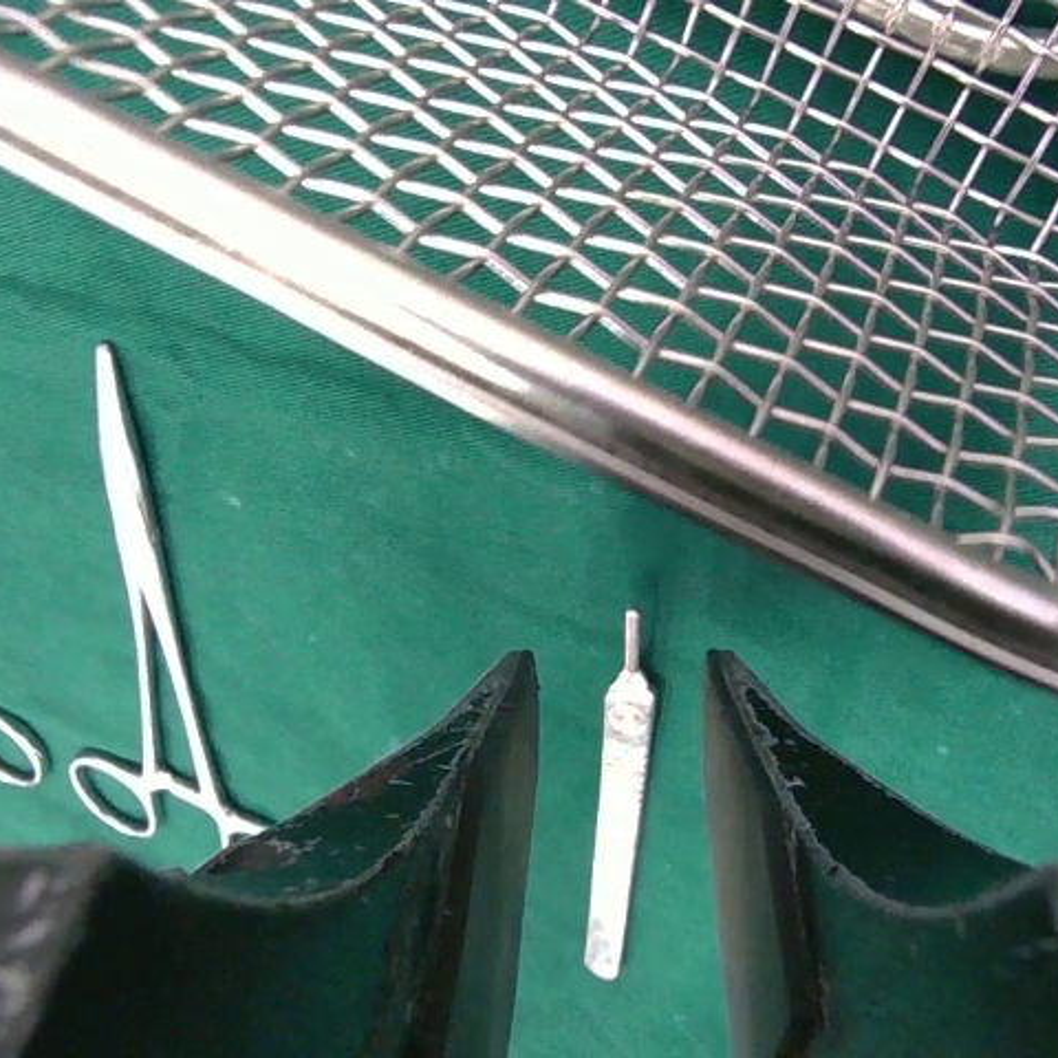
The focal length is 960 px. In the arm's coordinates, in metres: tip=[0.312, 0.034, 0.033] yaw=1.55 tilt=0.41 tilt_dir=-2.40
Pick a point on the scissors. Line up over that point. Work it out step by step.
Scissors: at (148, 781)
Spot straight below the gripper: (650, 605)
Offset right in the picture ≈ -0.135 m
Offset up in the picture ≈ -0.090 m
Picture right, in the arm's axes = (cos(yaw), sin(yaw)) = (cos(1.55), sin(1.55)) = (0.021, 1.000)
Picture up, in the arm's axes = (-sin(yaw), cos(yaw)) = (-1.000, 0.021)
Move = offset right * picture right + offset up * picture up = -0.135 * (0.021, 1.000) + (-0.090) * (-1.000, 0.021) = (0.087, -0.137) m
New position = tip + move = (0.312, 0.034) + (0.087, -0.137) = (0.399, -0.103) m
Distance to move = sqrt(0.087^2 + (-0.137)^2) = 0.162 m
Already lined up (within 0.02 m)? 0.162 >= 0.02, so no
